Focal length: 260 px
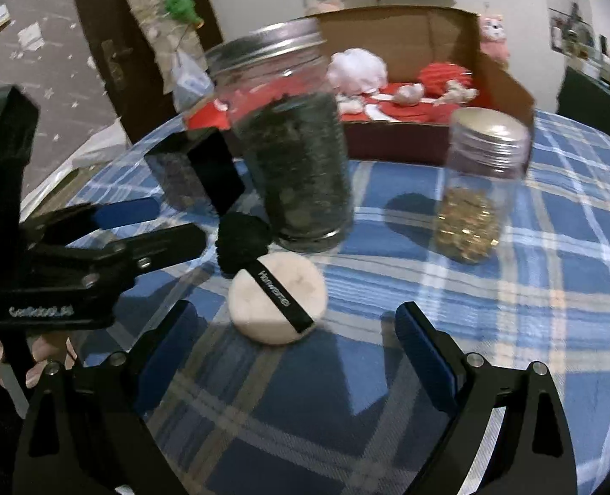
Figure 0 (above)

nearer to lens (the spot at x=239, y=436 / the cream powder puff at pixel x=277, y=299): The spot at x=239, y=436
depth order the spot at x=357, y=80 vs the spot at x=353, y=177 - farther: The spot at x=357, y=80
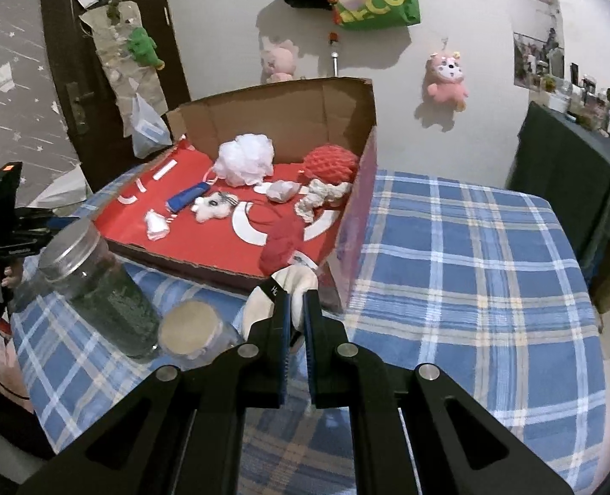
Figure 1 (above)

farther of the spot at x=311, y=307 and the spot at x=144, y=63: The spot at x=144, y=63
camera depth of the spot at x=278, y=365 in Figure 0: 11.8 cm
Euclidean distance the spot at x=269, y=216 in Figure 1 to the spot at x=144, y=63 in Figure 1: 129.8 cm
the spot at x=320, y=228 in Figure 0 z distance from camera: 15.0 cm
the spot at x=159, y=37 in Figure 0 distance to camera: 75.7 cm
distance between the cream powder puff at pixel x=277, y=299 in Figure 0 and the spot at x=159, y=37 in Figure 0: 132.0 cm
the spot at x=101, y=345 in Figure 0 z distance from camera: 13.9 cm
